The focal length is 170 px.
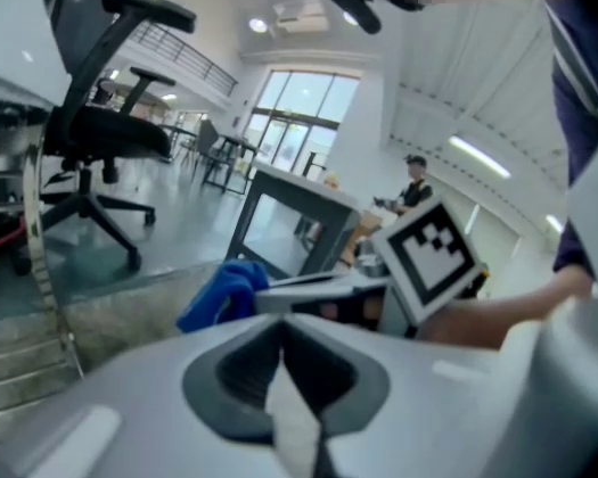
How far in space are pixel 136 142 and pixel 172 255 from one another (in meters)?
0.45

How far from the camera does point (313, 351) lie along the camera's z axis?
79 millimetres

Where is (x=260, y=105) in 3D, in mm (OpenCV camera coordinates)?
(-1119, -4213, 4391)

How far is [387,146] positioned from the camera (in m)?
3.36

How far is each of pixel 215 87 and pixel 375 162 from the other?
205.69 inches

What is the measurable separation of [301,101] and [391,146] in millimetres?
2773

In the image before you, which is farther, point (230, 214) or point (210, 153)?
point (210, 153)

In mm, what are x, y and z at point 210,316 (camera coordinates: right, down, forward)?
(-75, 69, 130)

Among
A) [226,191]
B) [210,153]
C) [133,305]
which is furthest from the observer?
[226,191]

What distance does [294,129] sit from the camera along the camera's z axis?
13.926ft

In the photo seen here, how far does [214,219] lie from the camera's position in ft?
3.66

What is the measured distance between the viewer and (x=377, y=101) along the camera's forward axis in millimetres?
3190

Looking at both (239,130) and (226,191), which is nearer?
(226,191)

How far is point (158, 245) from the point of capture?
57.5 cm

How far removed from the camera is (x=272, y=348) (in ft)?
0.31

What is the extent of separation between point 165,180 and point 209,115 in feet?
15.88

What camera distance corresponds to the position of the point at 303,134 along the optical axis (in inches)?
165.29

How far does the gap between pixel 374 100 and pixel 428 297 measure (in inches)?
190.11

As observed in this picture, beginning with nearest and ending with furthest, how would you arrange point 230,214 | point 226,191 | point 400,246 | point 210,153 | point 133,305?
point 400,246, point 133,305, point 230,214, point 210,153, point 226,191

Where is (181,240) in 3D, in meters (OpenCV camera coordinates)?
(-0.546, 0.014, 0.691)

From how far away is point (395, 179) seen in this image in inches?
135.21

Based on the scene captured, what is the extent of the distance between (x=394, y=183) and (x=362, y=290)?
13.497 feet

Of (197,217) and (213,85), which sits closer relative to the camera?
(197,217)
